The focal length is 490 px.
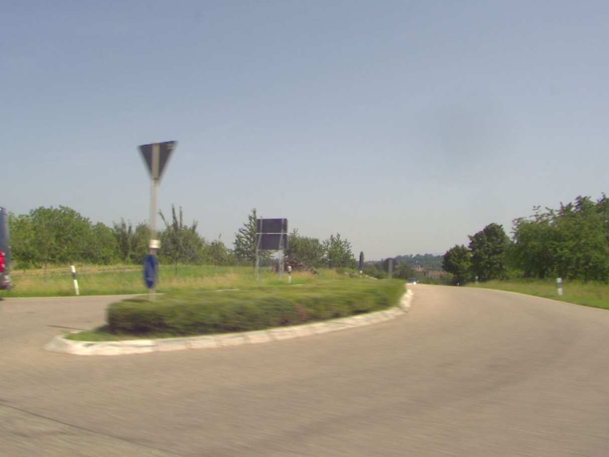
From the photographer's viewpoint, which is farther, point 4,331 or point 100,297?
point 100,297

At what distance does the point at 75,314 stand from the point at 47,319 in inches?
31.0

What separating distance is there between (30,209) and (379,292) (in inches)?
2840

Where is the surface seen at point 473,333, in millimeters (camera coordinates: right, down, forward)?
(3172, 1911, 9795)

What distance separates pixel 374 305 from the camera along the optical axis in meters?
11.4

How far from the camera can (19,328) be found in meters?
7.95

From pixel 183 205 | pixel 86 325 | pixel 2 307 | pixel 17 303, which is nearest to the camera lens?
pixel 86 325

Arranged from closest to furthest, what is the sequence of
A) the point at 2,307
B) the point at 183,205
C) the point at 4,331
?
the point at 4,331, the point at 2,307, the point at 183,205

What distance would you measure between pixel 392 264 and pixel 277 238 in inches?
376

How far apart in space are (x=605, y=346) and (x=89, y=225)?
237 feet

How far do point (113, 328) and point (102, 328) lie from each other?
238mm

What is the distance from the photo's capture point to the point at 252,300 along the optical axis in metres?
8.92

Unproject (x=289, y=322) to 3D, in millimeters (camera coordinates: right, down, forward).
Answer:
(-289, 1619, 8812)

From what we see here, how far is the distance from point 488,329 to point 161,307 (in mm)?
6583

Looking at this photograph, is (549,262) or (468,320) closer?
(468,320)

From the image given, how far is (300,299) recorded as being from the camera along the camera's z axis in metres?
9.52

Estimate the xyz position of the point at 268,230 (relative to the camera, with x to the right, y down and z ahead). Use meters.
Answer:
(-2.13, 0.12, 28.68)

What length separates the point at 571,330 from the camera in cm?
1075

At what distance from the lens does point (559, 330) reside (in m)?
10.6

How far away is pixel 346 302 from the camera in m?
10.2

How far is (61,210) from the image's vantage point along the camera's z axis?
69496 mm

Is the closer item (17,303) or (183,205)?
(17,303)

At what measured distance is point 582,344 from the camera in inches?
351
